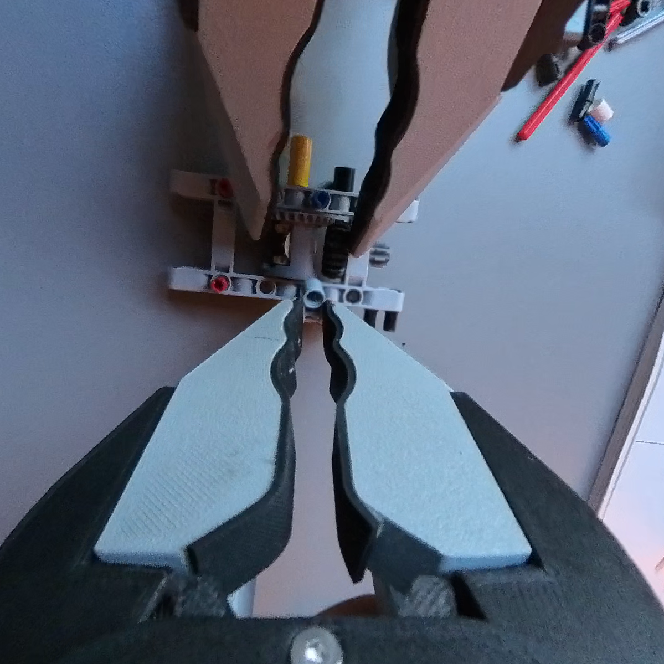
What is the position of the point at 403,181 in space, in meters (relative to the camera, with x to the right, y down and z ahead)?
(0.020, -0.042, 0.128)

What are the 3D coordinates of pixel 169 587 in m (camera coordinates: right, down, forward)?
(-0.022, 0.035, 0.058)

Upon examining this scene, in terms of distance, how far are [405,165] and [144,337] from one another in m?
0.113

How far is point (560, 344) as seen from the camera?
0.750 feet

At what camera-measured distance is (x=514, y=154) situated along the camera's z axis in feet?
0.655

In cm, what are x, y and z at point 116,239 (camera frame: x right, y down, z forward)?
(-7.9, -3.3, 16.0)

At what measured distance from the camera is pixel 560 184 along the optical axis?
20.9 centimetres

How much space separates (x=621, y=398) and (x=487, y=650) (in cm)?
24.3

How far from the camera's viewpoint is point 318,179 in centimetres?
17.7

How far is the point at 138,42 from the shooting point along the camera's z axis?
15.0cm

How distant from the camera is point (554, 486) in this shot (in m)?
0.076

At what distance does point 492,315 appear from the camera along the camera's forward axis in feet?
0.700

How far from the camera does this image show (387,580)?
0.237 feet

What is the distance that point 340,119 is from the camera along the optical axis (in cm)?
17.5
